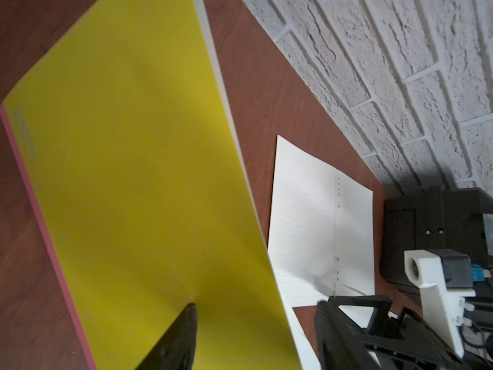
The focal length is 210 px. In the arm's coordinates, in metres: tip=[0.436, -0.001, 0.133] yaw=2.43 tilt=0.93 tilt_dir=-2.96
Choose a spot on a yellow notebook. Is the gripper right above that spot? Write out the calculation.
Yellow notebook: pixel (134, 166)
Going straight down, the gripper lands at: (259, 307)
Error right in the image: about -0.052 m
Error up in the image: about 0.058 m
Image right, in the arm's axes = (cos(yaw), sin(yaw)) = (cos(2.43), sin(2.43)) = (-0.757, 0.653)
Image up, in the arm's axes = (-sin(yaw), cos(yaw)) = (-0.653, -0.757)
Move = error right * image right + error up * image up = -0.052 * (-0.757, 0.653) + 0.058 * (-0.653, -0.757) = (0.001, -0.078) m
New position = tip + move = (0.436, -0.001) + (0.001, -0.078) = (0.437, -0.079) m
Distance to move = sqrt(0.001^2 + (-0.078)^2) = 0.078 m
Lined up (within 0.02 m)? 0.078 >= 0.02, so no
